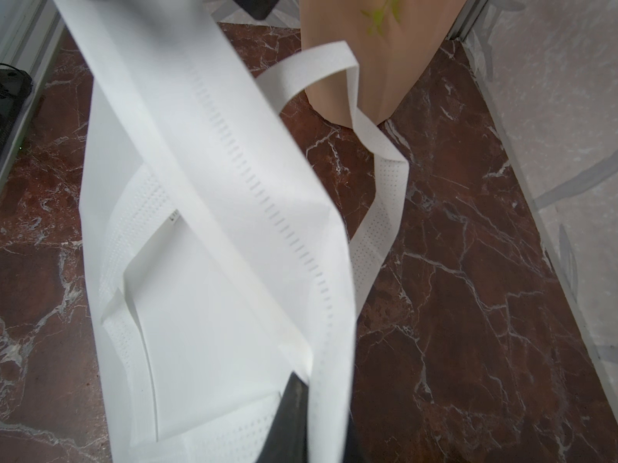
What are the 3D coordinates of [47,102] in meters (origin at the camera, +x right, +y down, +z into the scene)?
(-0.367, -0.169, 0.370)

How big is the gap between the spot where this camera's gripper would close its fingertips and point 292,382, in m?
0.015

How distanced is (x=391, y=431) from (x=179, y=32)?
1.100 ft

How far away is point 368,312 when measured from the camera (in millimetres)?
308

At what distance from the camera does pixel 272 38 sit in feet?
1.535

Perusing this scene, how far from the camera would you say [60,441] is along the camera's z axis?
0.237 meters

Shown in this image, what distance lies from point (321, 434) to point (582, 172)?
0.489 meters

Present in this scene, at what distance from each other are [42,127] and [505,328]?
649 mm

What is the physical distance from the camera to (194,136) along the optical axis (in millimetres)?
77

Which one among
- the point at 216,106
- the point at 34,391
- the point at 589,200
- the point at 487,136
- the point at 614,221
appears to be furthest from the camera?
the point at 487,136

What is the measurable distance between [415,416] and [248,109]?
12.58 inches

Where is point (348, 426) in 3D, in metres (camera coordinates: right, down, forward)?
(0.010, 0.047, 0.067)

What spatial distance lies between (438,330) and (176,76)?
0.339 m

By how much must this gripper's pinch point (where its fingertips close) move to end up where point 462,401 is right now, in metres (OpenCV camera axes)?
(0.167, 0.123, 0.188)

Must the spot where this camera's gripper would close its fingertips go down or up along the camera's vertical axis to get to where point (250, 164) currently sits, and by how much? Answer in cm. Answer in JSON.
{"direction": "up", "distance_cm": 6.9}

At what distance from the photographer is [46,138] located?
34.9 centimetres

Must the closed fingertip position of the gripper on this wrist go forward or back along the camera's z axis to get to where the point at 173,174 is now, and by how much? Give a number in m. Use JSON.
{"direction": "back", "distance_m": 0.017}

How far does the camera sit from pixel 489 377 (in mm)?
295

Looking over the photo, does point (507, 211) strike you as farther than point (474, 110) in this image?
No

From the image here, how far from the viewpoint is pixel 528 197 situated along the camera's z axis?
407 mm

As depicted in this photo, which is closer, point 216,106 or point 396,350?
point 216,106

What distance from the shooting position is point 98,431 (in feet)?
0.794

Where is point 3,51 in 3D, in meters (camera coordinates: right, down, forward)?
(-0.452, -0.250, 0.392)

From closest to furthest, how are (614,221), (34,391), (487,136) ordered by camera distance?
1. (34,391)
2. (614,221)
3. (487,136)

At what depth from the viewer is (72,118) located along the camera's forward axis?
365mm

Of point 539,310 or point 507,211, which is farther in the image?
point 507,211

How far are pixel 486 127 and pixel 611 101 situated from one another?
0.467ft
